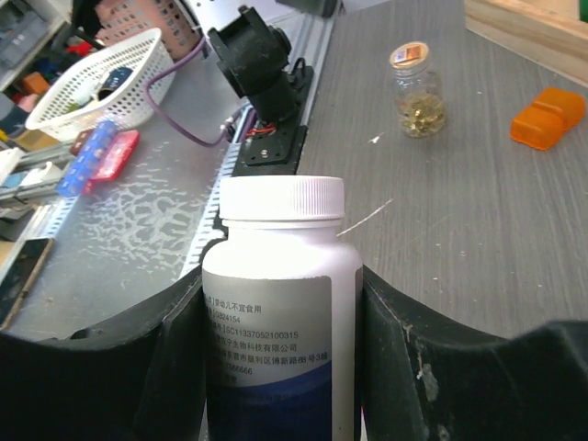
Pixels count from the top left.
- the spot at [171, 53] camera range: 81.6 cm
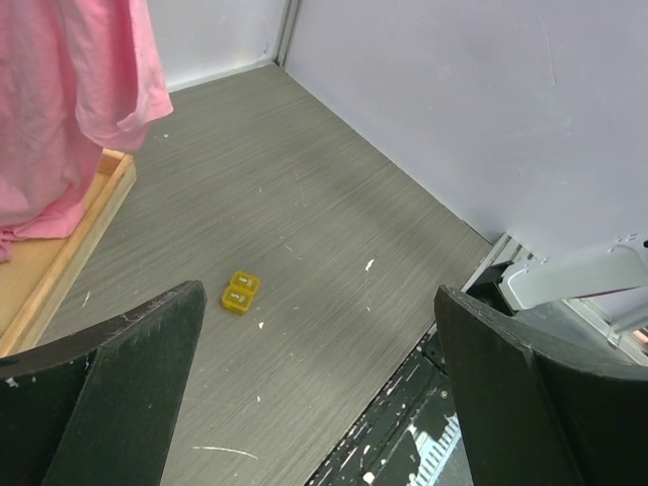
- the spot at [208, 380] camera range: 52.4 cm
